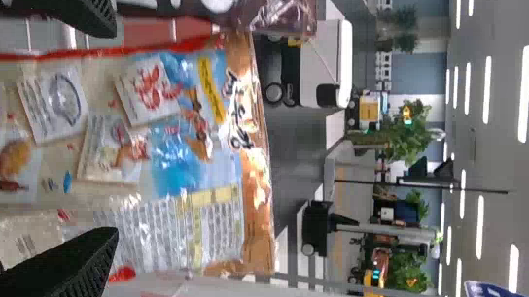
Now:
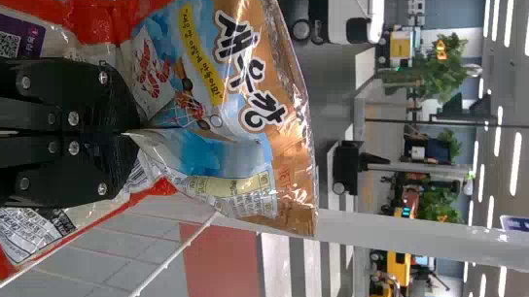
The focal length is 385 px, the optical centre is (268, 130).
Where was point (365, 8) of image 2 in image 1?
[334, 75]
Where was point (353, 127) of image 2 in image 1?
[323, 187]
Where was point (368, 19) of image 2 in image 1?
[337, 86]
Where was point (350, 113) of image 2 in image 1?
[320, 173]
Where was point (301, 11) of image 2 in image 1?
[275, 75]
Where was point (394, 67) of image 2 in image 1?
[363, 129]
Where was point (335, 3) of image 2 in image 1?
[307, 69]
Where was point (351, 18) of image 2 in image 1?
[321, 84]
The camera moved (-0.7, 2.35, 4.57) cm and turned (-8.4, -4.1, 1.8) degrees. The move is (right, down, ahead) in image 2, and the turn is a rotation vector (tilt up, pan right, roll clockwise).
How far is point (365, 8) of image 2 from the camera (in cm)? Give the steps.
In image 1: (334, 75)
Lens distortion: small
Without the rotation = (334, 75) rotated by (8.4, 4.1, -1.8) degrees = (363, 12)
Disparity in y = 12 − 8 = 4 px, too small to triangulate
Depth by eye ≈ 297.5 cm
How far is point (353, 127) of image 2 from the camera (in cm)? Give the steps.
In image 1: (323, 187)
Lens distortion: small
Without the rotation = (323, 187) rotated by (8.4, 4.1, -1.8) degrees = (352, 128)
Disparity in x = 352 − 353 = -1 px, too small to triangulate
Depth by eye ≈ 575.6 cm
